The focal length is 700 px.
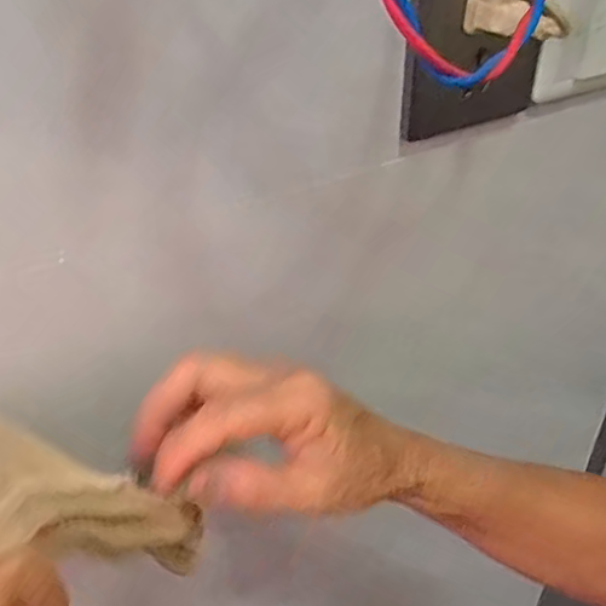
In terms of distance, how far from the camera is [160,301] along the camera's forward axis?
357 mm

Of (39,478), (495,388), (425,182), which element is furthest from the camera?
(495,388)

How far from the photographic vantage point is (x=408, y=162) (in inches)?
15.81

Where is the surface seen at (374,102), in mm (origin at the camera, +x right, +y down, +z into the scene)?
(37, -103, 364)

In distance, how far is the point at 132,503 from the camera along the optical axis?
11.36 inches

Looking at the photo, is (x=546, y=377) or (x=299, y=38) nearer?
(x=299, y=38)

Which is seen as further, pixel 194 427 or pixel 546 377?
pixel 546 377

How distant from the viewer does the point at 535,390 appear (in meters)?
0.609

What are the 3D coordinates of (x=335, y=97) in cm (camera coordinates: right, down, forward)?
(1.6, -10.3, 35.6)

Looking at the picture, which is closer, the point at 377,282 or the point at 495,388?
the point at 377,282

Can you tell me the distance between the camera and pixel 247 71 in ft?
1.062

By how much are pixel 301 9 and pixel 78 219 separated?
138 mm

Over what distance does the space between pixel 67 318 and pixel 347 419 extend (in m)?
0.142

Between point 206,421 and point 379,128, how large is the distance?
183mm

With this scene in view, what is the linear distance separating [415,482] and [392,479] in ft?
0.048

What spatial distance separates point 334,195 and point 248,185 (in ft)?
0.182

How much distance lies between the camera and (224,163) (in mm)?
347

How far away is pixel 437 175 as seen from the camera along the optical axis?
0.424 meters

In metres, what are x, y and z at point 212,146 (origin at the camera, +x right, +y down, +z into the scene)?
(-0.043, -0.074, 0.340)

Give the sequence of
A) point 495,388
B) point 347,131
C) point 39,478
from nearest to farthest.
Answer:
1. point 39,478
2. point 347,131
3. point 495,388

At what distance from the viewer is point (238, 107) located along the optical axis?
33.4cm

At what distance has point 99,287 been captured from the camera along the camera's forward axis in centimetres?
33.7

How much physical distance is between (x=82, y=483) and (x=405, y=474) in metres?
0.144
